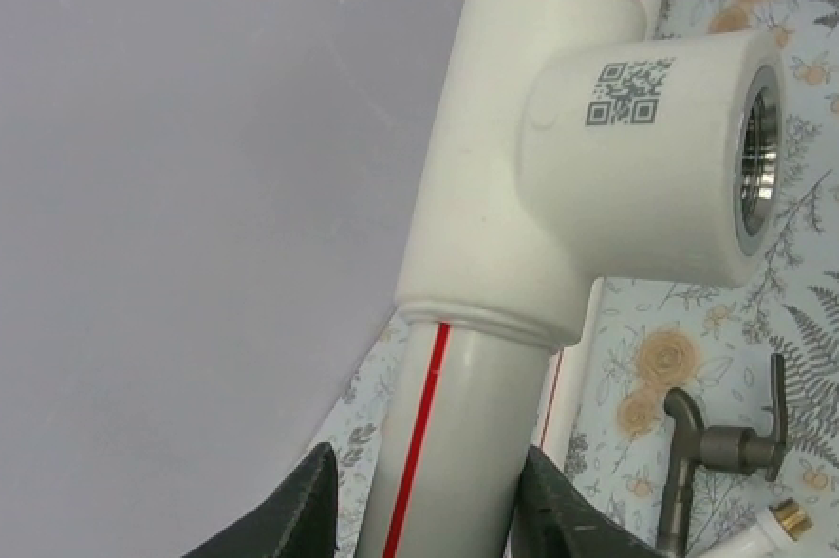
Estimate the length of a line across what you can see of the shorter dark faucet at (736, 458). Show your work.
Physical span ~ 6.5 cm
Endpoints: (671, 454), (781, 461)
Span in pixels = sqrt((781 - 671)**2 + (461 - 454)**2) = 110 px
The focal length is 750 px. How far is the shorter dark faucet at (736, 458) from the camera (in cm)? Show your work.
Distance from the camera = focal length * physical span / span in pixels = 750 * 6.5 / 110 = 44.3 cm
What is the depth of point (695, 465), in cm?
46.9
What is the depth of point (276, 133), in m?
0.522
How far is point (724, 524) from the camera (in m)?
0.459
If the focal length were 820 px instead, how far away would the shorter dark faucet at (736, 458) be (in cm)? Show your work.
Distance from the camera = focal length * physical span / span in pixels = 820 * 6.5 / 110 = 48.5 cm
